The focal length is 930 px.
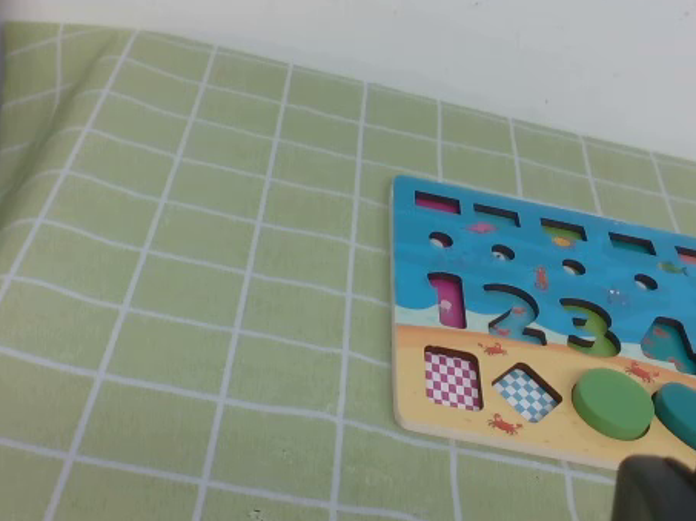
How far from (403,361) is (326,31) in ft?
0.895

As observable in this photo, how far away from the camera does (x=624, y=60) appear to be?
603 millimetres

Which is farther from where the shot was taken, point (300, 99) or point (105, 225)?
point (300, 99)

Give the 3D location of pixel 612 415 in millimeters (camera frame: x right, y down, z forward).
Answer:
(111, 66, 396)

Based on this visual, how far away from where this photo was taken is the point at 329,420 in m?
0.366

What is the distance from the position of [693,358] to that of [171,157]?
27.8 cm

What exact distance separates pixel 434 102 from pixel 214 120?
15.6 cm

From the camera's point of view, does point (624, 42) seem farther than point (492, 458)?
Yes

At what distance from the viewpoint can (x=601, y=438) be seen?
0.392 m

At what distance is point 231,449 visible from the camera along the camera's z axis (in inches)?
13.53

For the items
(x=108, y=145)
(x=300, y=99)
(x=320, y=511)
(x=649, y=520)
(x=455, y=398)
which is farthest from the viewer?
(x=300, y=99)

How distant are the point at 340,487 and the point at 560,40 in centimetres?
36.3

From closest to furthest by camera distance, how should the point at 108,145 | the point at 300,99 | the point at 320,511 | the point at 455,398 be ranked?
the point at 320,511 < the point at 455,398 < the point at 108,145 < the point at 300,99

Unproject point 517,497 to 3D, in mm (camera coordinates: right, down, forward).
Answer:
(65, 91, 360)

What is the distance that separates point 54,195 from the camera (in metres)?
0.437

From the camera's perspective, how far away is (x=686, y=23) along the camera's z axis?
588mm

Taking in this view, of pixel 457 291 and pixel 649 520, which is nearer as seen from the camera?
pixel 649 520

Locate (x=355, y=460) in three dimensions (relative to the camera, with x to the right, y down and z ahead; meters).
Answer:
(0.003, 0.076, 0.354)

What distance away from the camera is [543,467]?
1.229 feet

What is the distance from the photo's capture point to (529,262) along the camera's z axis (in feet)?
1.579

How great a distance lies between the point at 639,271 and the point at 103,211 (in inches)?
10.94

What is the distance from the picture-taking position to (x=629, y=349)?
44.4cm

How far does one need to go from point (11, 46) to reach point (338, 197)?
247mm
